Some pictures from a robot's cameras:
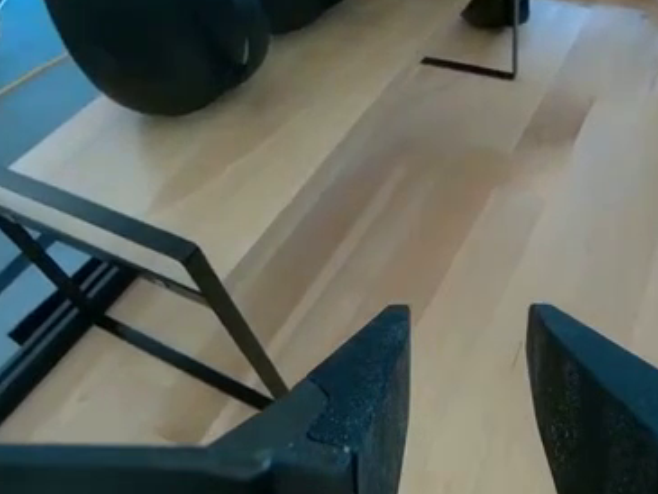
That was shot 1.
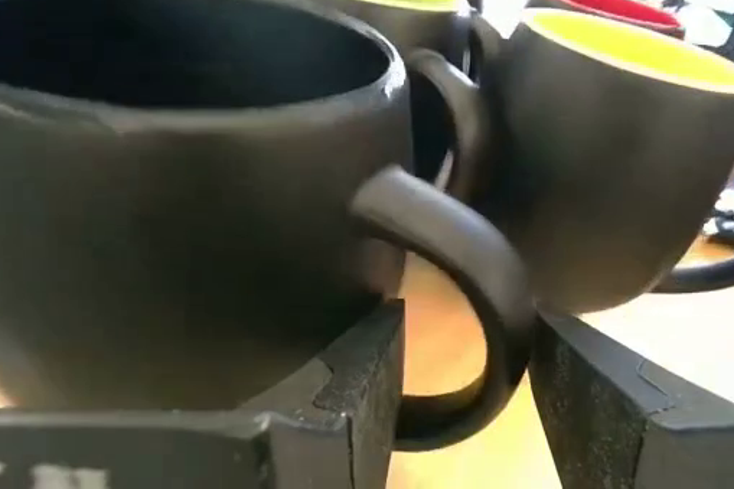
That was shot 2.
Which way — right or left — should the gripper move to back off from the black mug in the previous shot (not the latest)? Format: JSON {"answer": "right"}
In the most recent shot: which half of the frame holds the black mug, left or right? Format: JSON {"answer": "right"}
